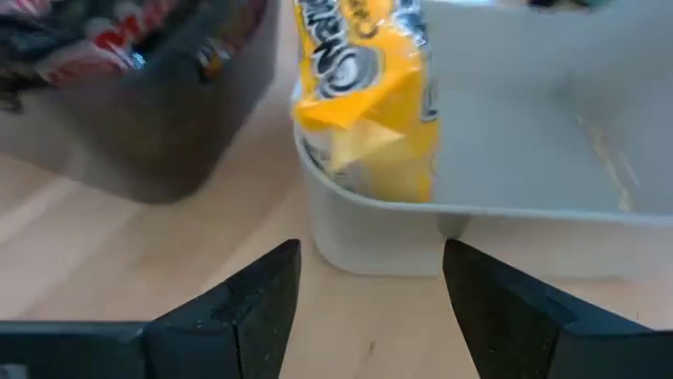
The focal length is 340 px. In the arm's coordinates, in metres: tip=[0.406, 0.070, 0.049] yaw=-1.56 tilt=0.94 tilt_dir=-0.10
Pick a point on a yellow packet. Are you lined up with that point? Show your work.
Yellow packet: pixel (367, 95)
Spot straight below the gripper: (345, 298)
Gap right in the image ~ -0.009 m, ignoring height (the point only appears right of the landing spot because of the viewpoint)
Gap up in the image ~ 0.028 m
Image right, in the arm's axes = (cos(yaw), sin(yaw)) = (cos(-1.56), sin(-1.56)) = (0.011, -1.000)
Image up, in the arm's axes = (-sin(yaw), cos(yaw)) = (1.000, 0.011)
Move = gap right * image right + gap up * image up = -0.009 * (0.011, -1.000) + 0.028 * (1.000, 0.011) = (0.028, 0.009) m
New position = tip + move = (0.406, 0.070) + (0.028, 0.009) = (0.434, 0.079) m
Distance to move = sqrt(0.028**2 + 0.009**2) = 0.029 m
Lined up (within 0.02 m)? 0.029 >= 0.02, so no
